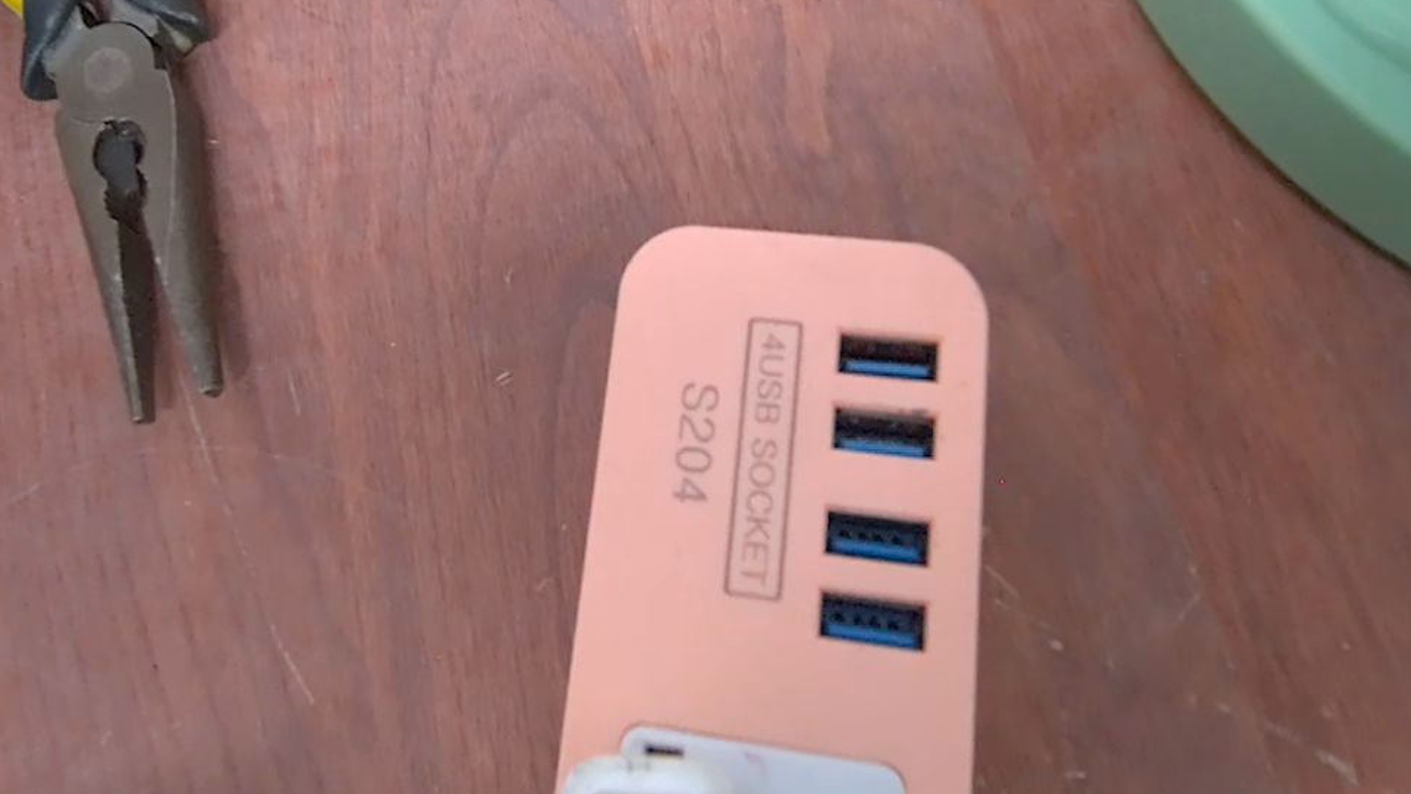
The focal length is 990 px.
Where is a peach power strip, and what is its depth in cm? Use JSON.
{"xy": [781, 583], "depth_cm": 11.3}
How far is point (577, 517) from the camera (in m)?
0.166
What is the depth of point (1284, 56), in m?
0.147
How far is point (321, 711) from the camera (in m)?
0.163
